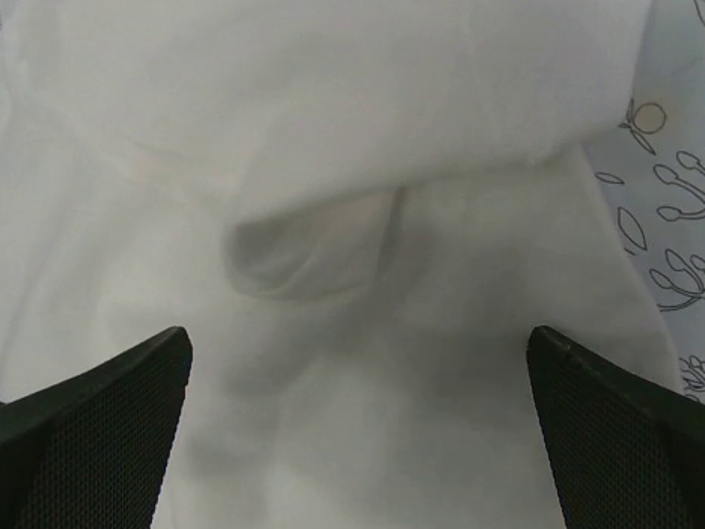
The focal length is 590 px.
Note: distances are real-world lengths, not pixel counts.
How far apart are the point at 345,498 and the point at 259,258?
81 millimetres

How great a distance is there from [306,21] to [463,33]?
4.4 cm

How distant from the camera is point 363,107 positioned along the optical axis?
160mm

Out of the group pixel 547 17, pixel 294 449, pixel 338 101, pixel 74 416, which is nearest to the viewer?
pixel 74 416

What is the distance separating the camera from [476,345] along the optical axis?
161mm

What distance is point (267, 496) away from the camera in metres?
0.20

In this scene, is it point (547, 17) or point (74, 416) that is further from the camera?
point (547, 17)

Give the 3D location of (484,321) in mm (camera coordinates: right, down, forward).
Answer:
(35, 15, 159)

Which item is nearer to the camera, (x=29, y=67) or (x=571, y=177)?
(x=571, y=177)

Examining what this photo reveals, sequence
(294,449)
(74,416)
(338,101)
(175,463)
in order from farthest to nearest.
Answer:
(175,463) > (294,449) > (338,101) > (74,416)

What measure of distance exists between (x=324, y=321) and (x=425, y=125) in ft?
0.21

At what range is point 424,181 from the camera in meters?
0.16

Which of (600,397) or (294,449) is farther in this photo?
(294,449)

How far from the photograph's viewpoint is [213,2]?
170 millimetres

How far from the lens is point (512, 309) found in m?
0.15

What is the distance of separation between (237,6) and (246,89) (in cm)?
2.3

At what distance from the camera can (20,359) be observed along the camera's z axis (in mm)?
235

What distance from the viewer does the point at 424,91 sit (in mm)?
152

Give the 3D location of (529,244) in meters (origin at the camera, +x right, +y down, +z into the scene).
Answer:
(0.045, -0.005, 0.150)

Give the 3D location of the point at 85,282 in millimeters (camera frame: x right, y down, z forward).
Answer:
(-96, 6, 213)

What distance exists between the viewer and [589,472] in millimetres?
108

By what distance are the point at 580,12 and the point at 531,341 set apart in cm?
7.9

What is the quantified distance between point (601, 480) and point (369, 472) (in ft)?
0.30
